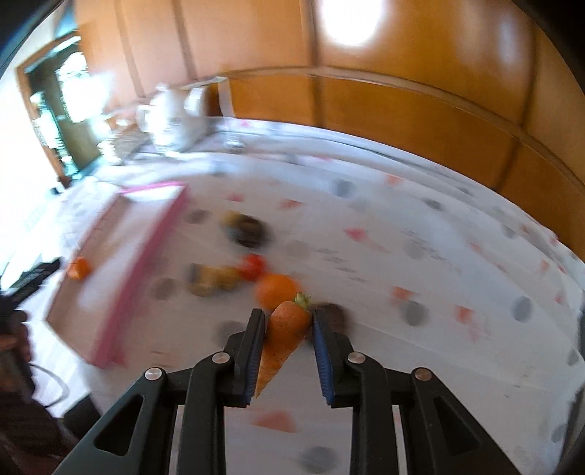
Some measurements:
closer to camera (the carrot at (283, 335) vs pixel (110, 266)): The carrot at (283, 335).
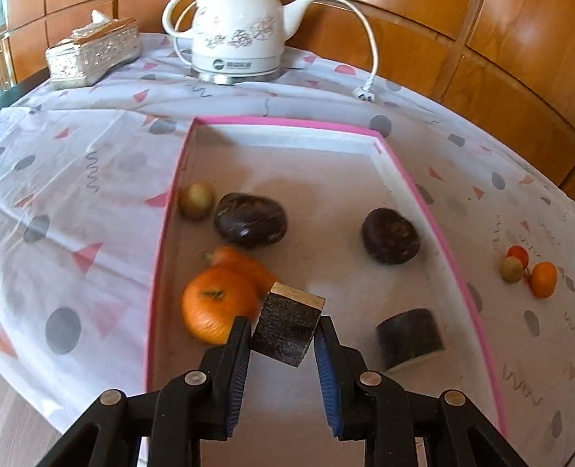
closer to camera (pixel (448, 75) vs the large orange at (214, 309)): The large orange at (214, 309).
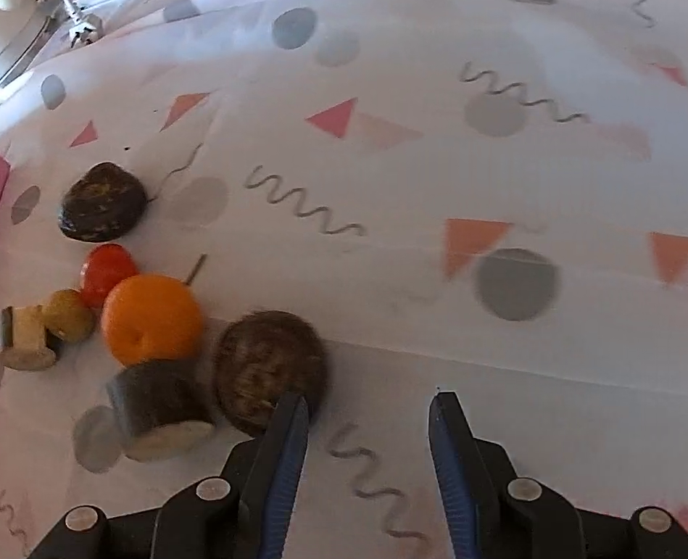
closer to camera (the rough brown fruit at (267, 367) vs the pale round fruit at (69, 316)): The rough brown fruit.
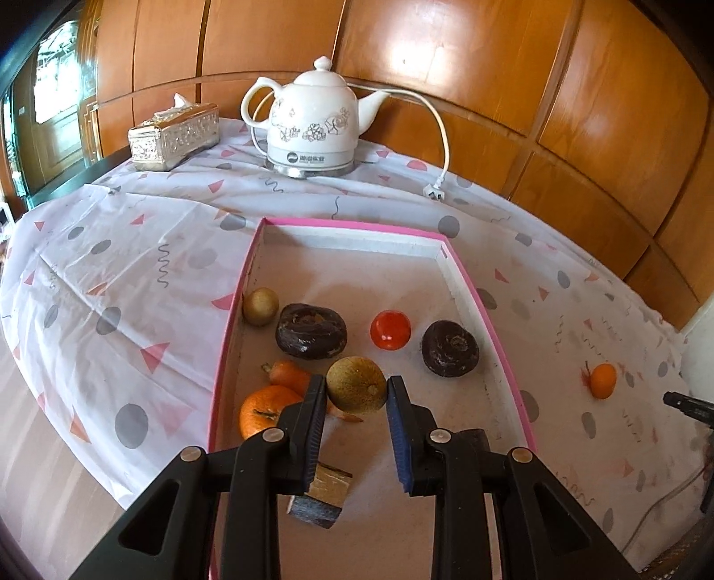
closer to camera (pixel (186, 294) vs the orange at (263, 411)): The orange at (263, 411).
